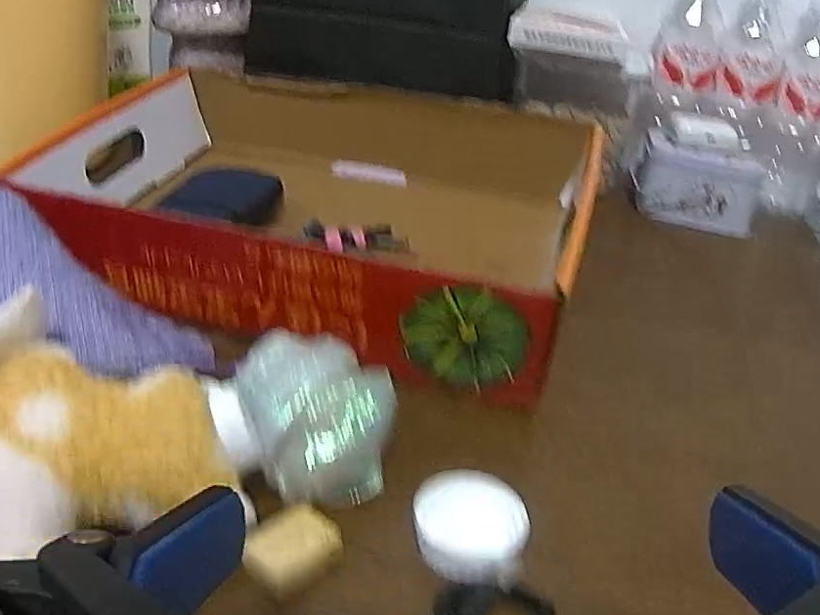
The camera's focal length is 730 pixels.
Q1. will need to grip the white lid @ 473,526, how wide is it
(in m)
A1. 0.041 m

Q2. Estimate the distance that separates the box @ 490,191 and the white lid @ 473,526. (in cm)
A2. 32.2 cm

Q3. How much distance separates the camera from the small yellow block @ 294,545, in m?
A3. 0.238 m

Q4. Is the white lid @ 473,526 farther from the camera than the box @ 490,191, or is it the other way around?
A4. The box

